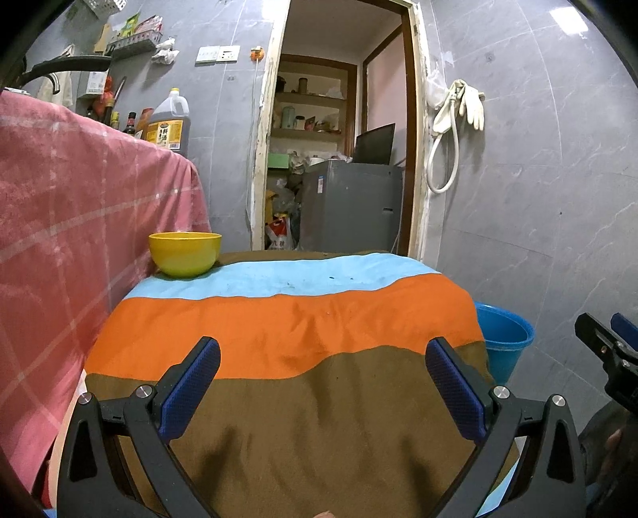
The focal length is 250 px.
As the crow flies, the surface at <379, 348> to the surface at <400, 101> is 170.5 centimetres.
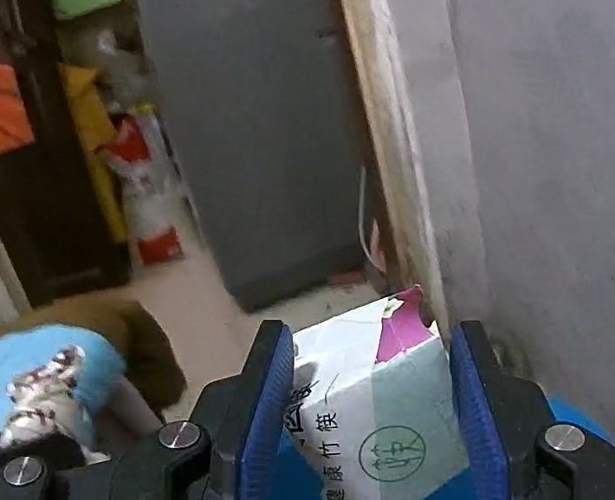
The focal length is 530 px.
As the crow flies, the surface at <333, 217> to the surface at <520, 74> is 70.5 centimetres.
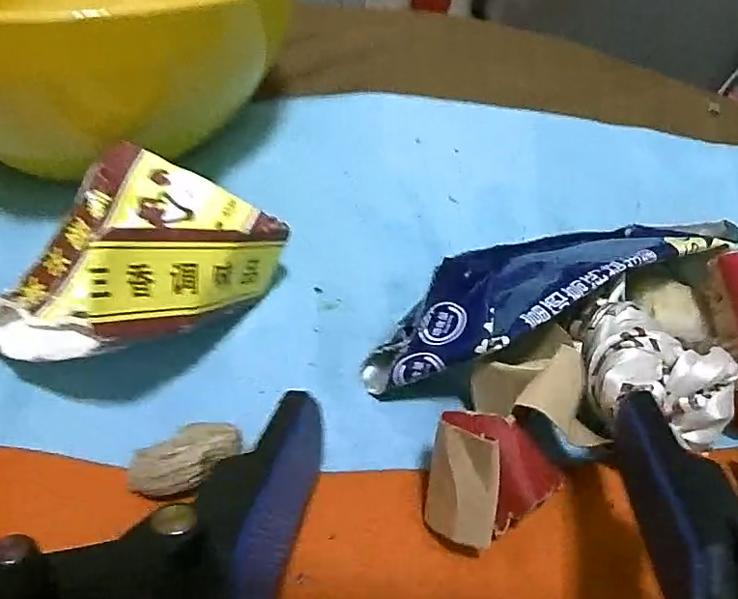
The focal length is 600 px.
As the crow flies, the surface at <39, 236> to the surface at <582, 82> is 23.7 centimetres.
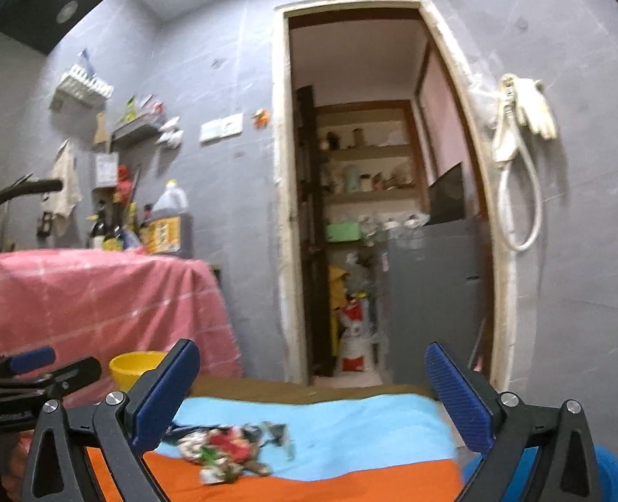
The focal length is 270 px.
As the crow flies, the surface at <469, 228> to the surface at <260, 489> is 123.5 centimetres.
